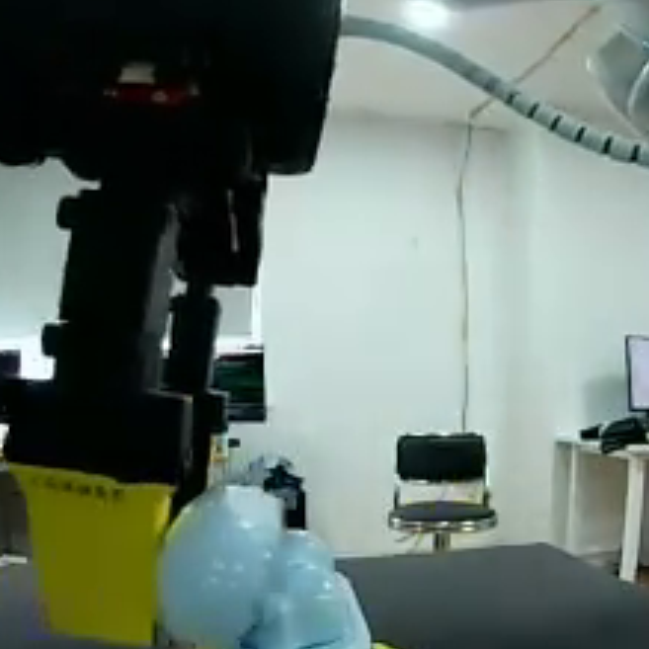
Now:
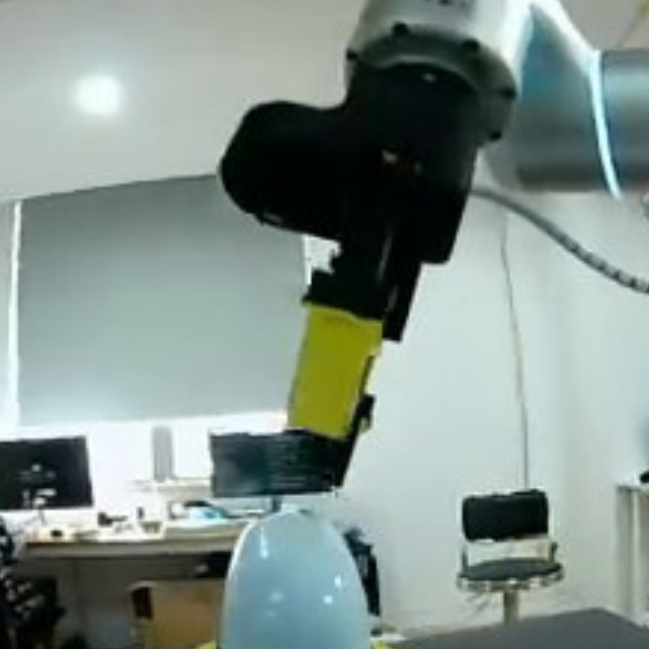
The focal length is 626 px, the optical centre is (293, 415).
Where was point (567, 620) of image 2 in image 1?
[511, 553]
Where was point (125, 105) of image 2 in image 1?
hidden
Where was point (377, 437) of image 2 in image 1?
[316, 369]
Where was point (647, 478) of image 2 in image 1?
[588, 435]
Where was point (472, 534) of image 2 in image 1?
[406, 474]
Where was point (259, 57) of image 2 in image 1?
out of view
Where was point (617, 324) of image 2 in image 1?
[570, 278]
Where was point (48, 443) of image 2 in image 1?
out of view
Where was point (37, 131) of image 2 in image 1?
out of view
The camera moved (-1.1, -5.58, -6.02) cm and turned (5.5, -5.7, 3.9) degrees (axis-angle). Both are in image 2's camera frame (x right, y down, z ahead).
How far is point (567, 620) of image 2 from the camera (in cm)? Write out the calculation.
In image 1: (511, 553)
Lens distortion: too large to triangulate
Estimated depth: about 72.8 cm
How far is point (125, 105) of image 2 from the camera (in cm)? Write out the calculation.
In image 1: hidden, so can't triangulate
Estimated depth: about 228.4 cm
